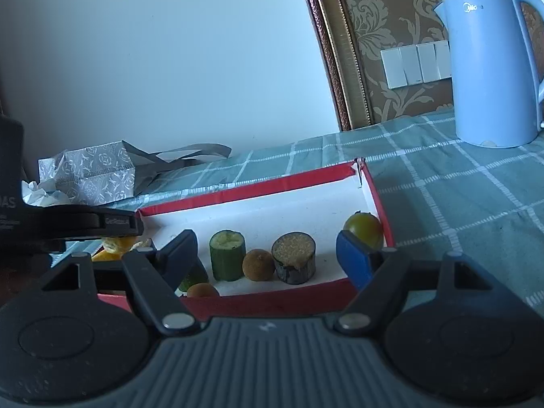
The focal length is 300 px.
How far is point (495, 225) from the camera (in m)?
0.207
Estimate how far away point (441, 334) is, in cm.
4.6
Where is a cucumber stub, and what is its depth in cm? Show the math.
Location: (227, 244)
Edge pixels: (225, 230), (231, 281)
Size in pixels = sqrt((231 - 225)**2 + (281 - 230)**2) = 51 px
True size ~ 4.8 cm
Depth = focal length * true size / size in pixels = 300 * 4.8 / 51 = 28.2 cm
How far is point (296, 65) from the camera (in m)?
0.712
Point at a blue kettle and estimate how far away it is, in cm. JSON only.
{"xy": [498, 90], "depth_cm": 31.5}
